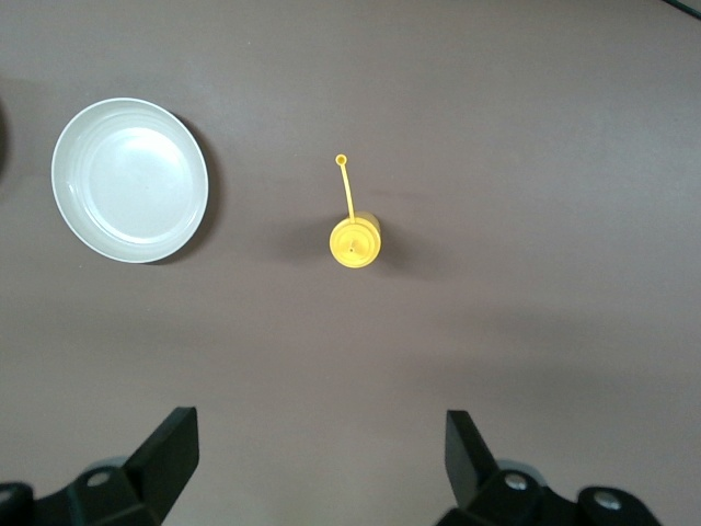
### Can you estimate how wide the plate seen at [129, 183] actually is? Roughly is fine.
Approximately 0.20 metres.

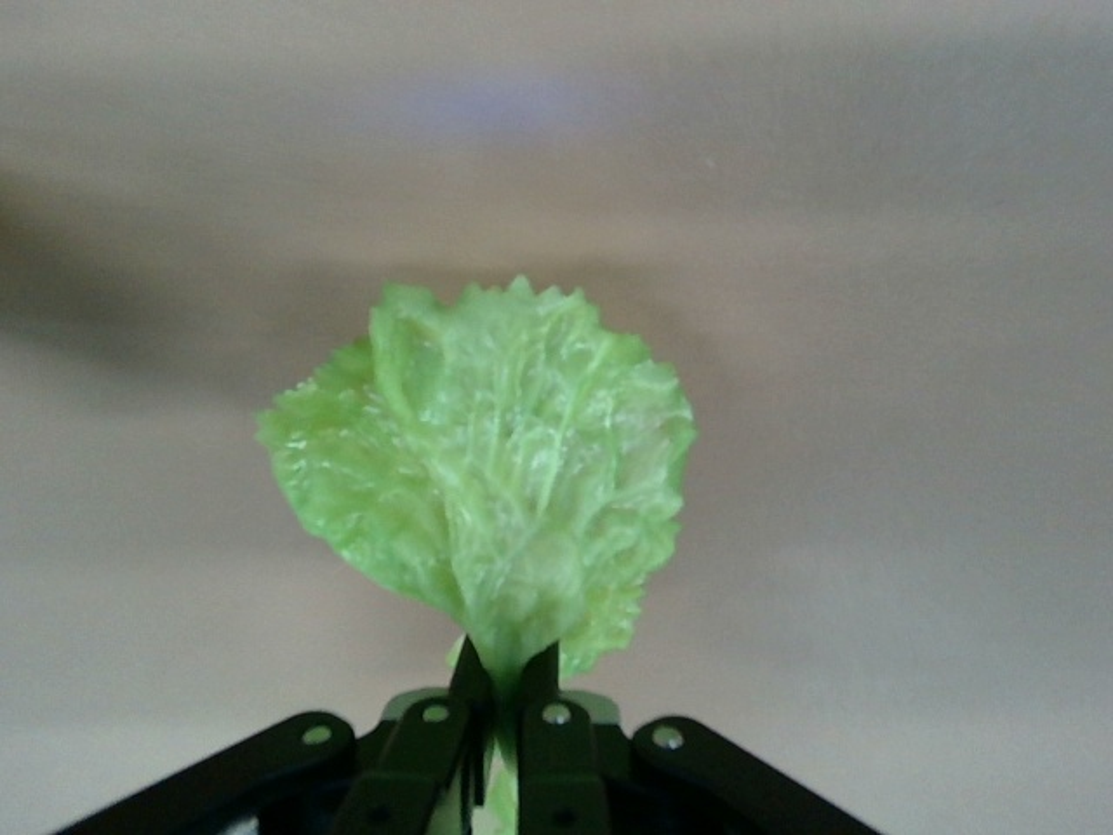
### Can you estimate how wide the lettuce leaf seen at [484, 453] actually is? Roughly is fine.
Approximately 0.08 metres.

